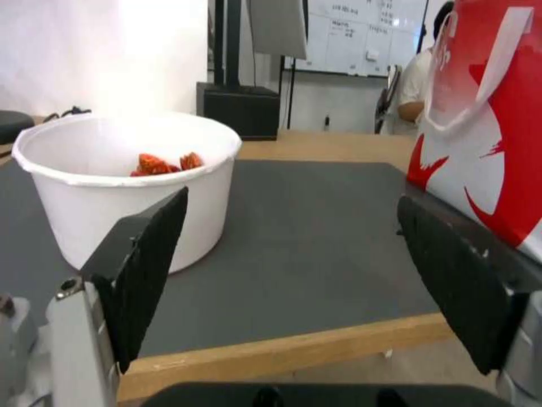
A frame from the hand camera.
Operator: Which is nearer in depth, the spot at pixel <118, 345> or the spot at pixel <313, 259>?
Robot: The spot at pixel <118, 345>
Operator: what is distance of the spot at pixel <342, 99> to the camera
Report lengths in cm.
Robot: 335.8 cm
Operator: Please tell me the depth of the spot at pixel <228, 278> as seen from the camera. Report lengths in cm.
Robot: 29.2 cm
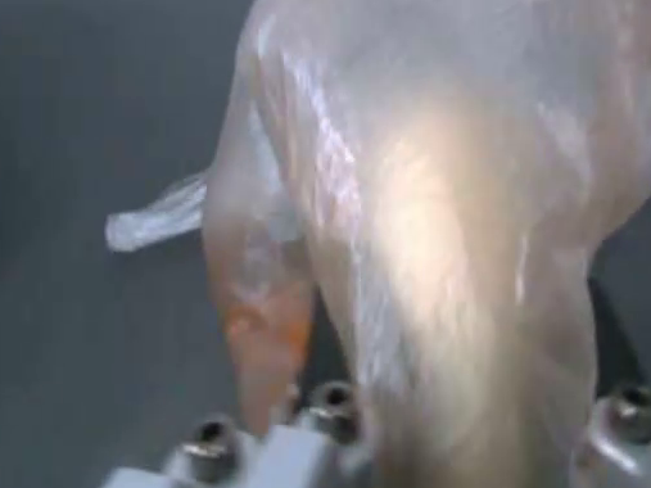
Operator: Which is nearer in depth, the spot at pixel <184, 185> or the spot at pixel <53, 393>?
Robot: The spot at pixel <53, 393>
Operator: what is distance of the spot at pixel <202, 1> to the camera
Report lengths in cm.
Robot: 22.3 cm
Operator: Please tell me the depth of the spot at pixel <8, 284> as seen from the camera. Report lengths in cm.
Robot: 16.7 cm
